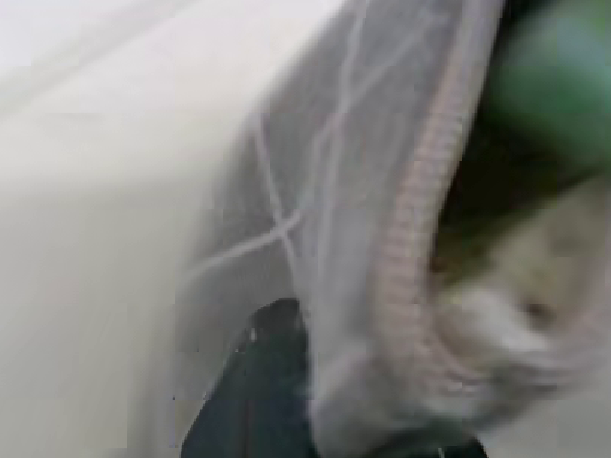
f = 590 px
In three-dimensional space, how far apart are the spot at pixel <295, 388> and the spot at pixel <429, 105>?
3.4cm
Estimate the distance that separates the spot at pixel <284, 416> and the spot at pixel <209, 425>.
0.8cm
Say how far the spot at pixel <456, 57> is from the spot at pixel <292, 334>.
3.7cm
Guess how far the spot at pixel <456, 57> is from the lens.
6.6cm
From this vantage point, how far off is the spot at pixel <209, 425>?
6.2cm
